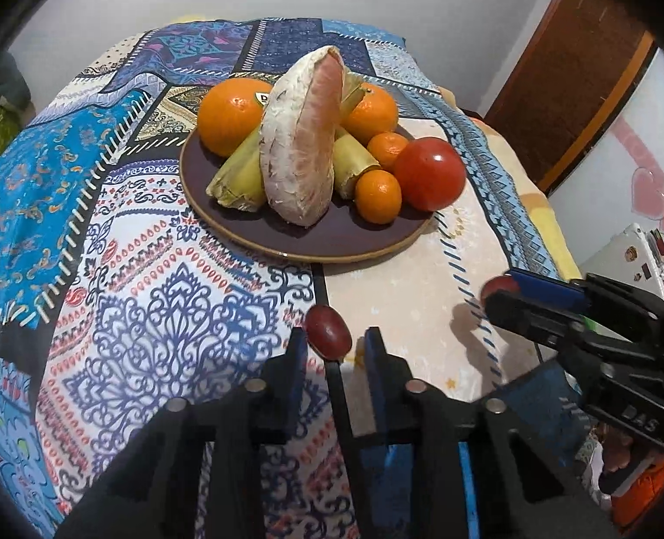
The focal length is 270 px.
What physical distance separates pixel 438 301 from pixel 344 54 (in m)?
0.429

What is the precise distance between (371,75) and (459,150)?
0.204m

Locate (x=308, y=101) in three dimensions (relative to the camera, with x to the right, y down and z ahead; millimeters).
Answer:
(-11, -77, 105)

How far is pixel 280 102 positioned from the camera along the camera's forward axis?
102 mm

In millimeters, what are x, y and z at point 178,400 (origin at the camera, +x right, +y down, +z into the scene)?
(-48, 41, 66)

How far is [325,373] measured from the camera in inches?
4.75

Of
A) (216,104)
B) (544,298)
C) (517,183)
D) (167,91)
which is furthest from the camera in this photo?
(517,183)

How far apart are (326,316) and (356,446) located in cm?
6.4

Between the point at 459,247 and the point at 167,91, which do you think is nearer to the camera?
the point at 459,247

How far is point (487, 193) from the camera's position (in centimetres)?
23.3

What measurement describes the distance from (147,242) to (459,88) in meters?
2.153

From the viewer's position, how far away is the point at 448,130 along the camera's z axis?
268 millimetres

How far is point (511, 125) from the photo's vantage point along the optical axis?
4.751ft

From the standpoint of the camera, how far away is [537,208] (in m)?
0.258

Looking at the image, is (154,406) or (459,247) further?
(459,247)

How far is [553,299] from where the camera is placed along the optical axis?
107 mm

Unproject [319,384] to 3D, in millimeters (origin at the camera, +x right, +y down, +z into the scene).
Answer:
(-6, 54, 117)

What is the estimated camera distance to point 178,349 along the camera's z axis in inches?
4.35

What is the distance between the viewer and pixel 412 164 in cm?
14.8

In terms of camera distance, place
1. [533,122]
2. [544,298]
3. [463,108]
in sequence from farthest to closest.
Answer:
1. [463,108]
2. [533,122]
3. [544,298]

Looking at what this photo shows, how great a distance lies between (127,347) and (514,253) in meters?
0.295

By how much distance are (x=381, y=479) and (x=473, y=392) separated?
0.074 m
